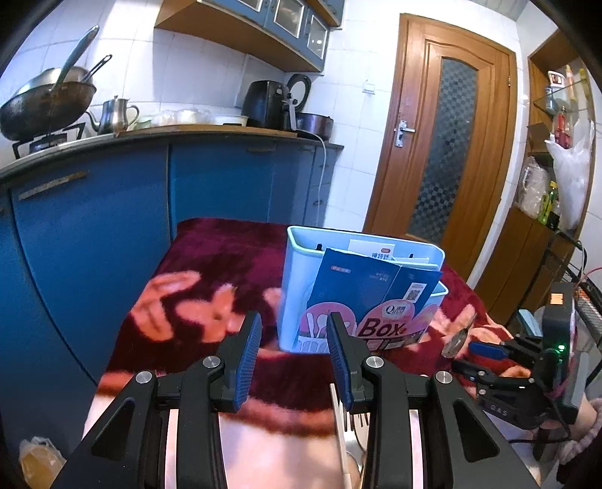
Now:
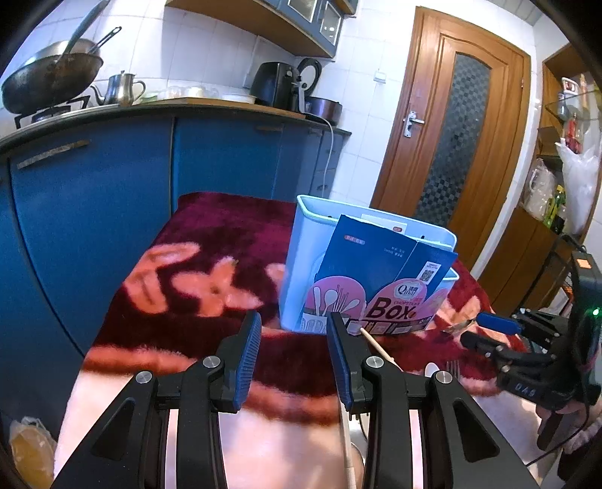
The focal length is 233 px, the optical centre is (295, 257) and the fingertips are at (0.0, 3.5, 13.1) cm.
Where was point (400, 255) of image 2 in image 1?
[384, 279]
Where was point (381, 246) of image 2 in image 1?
[366, 273]
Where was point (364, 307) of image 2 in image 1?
[354, 327]
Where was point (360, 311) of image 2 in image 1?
[351, 331]
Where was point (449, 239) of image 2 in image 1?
[437, 255]
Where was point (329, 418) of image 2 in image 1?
[326, 429]
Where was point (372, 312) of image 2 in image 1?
[363, 331]
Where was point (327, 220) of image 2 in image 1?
[314, 253]
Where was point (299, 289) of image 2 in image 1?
[293, 314]
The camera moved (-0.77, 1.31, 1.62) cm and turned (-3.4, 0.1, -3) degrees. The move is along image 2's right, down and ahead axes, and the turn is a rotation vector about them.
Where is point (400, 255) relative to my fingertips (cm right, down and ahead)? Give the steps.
Match in image 1: (384, 279)
Lens distortion: too large to triangulate
Depth by eye ≈ 16.8 cm
Right of the camera ≈ 8.1 cm
Down from the camera ≈ -0.1 cm
From the fingertips = (right, down, depth) − fingertips = (8.1, -0.1, 16.8) − (0.0, 3.5, 13.1) = (8.1, -3.6, 3.7) cm
Between the fingers? no
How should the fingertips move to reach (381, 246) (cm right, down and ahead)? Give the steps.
Match in image 1: (366, 273)
Lens distortion: small
Corrected for the turn = (366, 273) rotated by (3.4, -0.1, 3) degrees = (365, 263)
Parallax in y = 263 − 246 = 17 px
Pixels from centre = 263 − 257 = 6 px
Depth = (focal length × move down − pixels from centre × move ahead) ÷ parallax = (233 × 1.31 − 6 × 1.62) ÷ 17 = (305.23 − 9.72) ÷ 17 = 295.51 ÷ 17 = 17.4 cm
Right of the camera ≈ 6.7 cm
Down from the camera ≈ -0.8 cm
From the fingertips = (right, down, depth) − fingertips = (6.7, -0.8, 17.4) − (0.0, 3.5, 13.1) = (6.7, -4.3, 4.3) cm
Between the fingers? no
